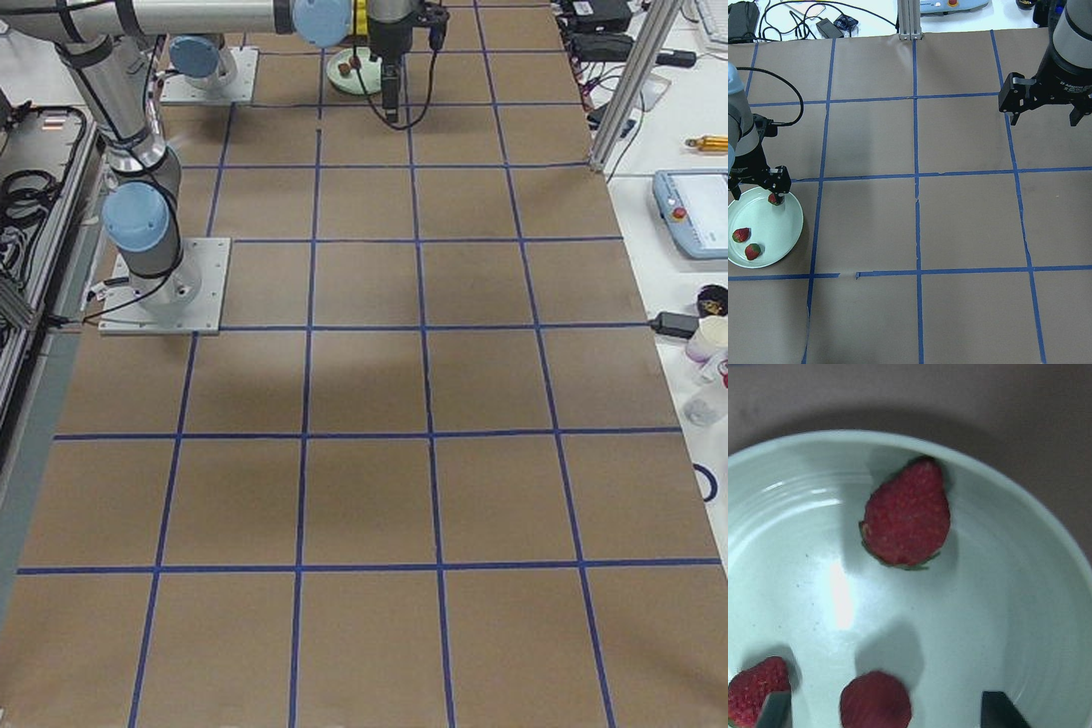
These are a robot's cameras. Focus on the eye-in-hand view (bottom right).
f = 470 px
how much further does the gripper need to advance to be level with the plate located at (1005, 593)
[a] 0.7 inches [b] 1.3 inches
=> [b]
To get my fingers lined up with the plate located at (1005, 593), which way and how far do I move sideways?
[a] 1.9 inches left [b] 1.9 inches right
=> [b]
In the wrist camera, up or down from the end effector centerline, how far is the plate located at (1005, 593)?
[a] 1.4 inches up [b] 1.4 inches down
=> [a]
